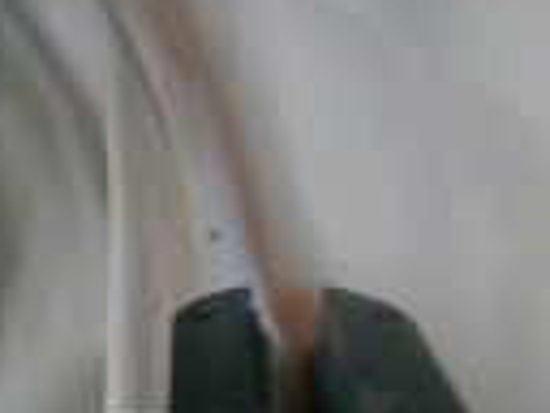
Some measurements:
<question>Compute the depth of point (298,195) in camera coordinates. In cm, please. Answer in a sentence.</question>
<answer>I'd say 18 centimetres.</answer>
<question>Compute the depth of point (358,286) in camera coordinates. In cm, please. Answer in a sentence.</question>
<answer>I'd say 17 centimetres.</answer>
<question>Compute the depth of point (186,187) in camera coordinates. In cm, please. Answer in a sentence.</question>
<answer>I'd say 23 centimetres.</answer>
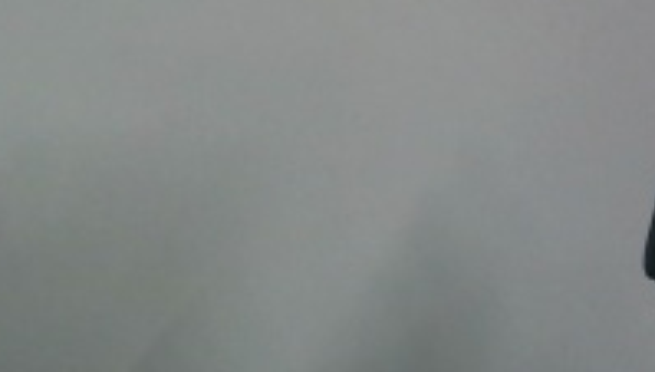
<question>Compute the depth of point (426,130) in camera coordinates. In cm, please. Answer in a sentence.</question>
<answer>I'd say 17 centimetres.</answer>
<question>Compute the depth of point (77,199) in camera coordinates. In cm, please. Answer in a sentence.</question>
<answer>I'd say 15 centimetres.</answer>
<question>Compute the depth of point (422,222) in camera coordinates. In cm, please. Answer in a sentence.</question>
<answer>I'd say 16 centimetres.</answer>
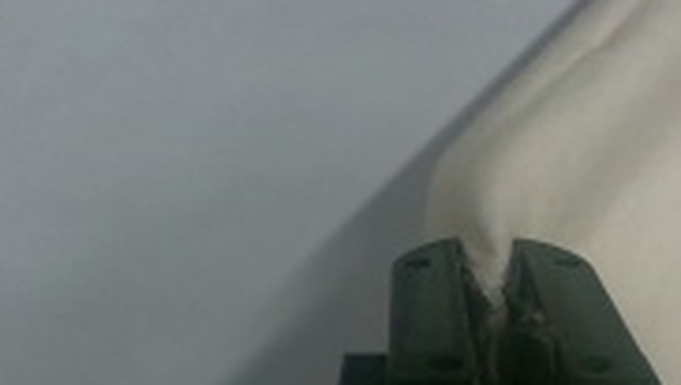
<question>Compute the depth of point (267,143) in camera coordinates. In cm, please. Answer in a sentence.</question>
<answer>I'd say 16 centimetres.</answer>
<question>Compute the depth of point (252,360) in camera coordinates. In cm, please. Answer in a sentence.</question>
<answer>I'd say 14 centimetres.</answer>
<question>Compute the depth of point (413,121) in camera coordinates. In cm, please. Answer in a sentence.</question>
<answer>I'd say 16 centimetres.</answer>
